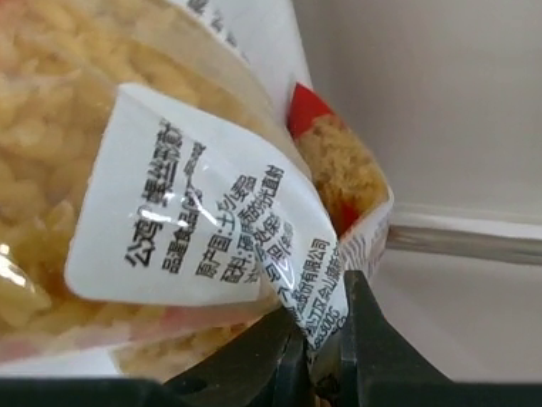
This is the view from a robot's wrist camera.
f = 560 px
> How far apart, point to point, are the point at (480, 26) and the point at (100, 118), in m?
Around 0.392 m, point to point.
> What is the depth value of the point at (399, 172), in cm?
I'd estimate 56.7 cm.
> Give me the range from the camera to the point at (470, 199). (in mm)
559 mm or so.
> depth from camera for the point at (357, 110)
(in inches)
That's 20.7 in.
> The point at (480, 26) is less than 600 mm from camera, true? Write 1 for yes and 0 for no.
1
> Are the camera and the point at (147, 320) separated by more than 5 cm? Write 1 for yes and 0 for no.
1
